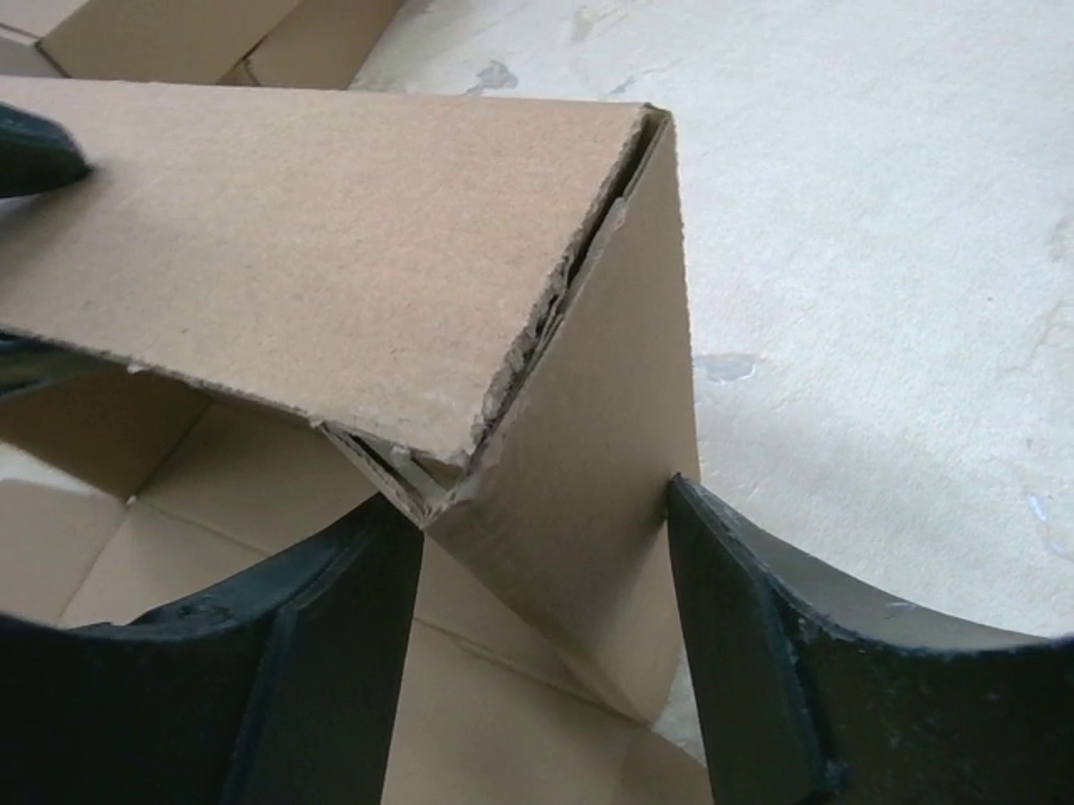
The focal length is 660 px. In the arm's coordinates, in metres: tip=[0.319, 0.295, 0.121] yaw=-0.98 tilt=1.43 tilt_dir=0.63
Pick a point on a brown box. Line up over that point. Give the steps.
Brown box: at (430, 285)
Going straight down, the gripper lands at: (544, 492)
Offset right in the picture ~ 0.007 m (measured in the arm's xy plane; from this camera angle, the point appears left of the landing spot)
Offset up in the picture ~ -0.009 m (measured in the arm's xy plane; from this camera angle, the point appears above the landing spot)
Picture right, in the arm's axes = (cos(yaw), sin(yaw)) = (cos(-0.98), sin(-0.98)) = (0.557, -0.830)
Picture up, in the arm's axes = (-sin(yaw), cos(yaw)) = (0.830, 0.557)
Move = offset right * picture right + offset up * picture up = 0.007 * (0.557, -0.830) + (-0.009) * (0.830, 0.557) = (-0.004, -0.011) m
Goal = tip + move = (0.319, 0.295) + (-0.004, -0.011) = (0.315, 0.284) m
Distance to move = sqrt((-0.004)**2 + (-0.011)**2) = 0.012 m
Lined up before moving (within 0.02 m)? 0.012 < 0.02, so yes
